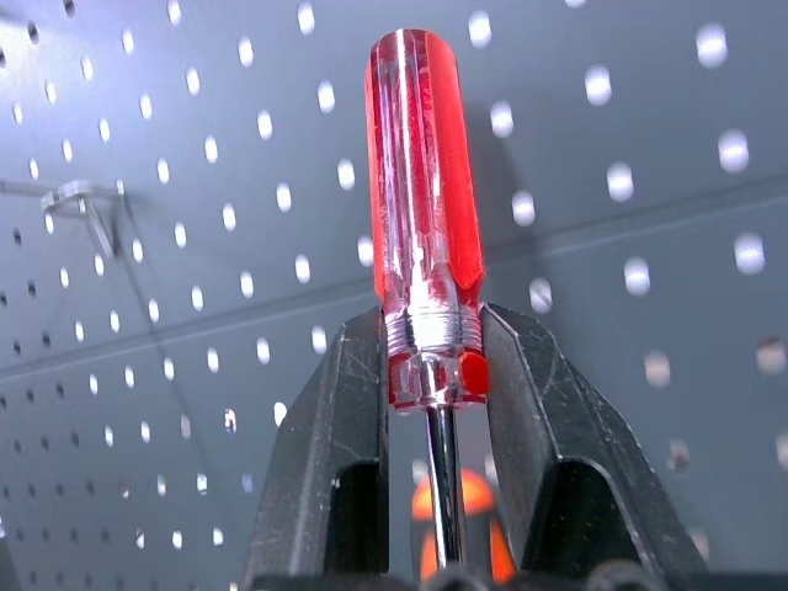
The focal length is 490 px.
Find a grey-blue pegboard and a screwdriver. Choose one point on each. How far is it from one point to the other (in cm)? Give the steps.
Grey-blue pegboard: at (628, 122), depth ≈ 12.3 cm
Screwdriver: at (425, 224), depth ≈ 9.9 cm
Offset across the image ≈ 6.1 cm
Depth offset = 12.3 - 9.9 = 2.4 cm
Total distance = sqrt(offset across the image^2 + depth offset^2) = sqrt(6.1^2 + 2.4^2) = 6.6 cm
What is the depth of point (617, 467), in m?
0.06
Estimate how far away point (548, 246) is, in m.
0.13
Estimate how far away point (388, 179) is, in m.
0.10
